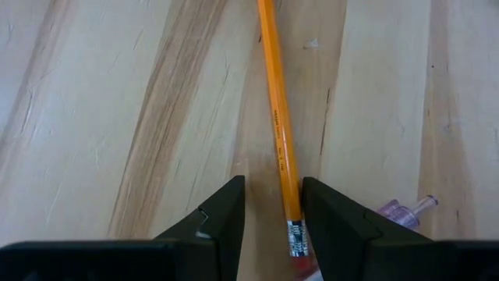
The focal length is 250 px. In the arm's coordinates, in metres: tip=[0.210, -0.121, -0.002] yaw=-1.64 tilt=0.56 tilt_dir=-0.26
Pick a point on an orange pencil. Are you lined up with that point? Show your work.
Orange pencil: at (290, 179)
Where the gripper would land: (274, 187)
Error right in the picture ~ 0.006 m
Error up in the picture ~ 0.003 m
Picture right, in the arm's axes = (cos(yaw), sin(yaw)) = (cos(-1.64), sin(-1.64)) = (-0.069, -0.998)
Picture up, in the arm's axes = (-sin(yaw), cos(yaw)) = (0.998, -0.069)
Move = error right * picture right + error up * picture up = 0.006 * (-0.069, -0.998) + 0.003 * (0.998, -0.069) = (0.003, -0.006) m
Target = tip + move = (0.210, -0.121) + (0.003, -0.006) = (0.213, -0.127) m
Length of the move = sqrt(0.003**2 + (-0.006)**2) = 0.007 m
Lined up (within 0.02 m)? 0.007 < 0.02, so yes
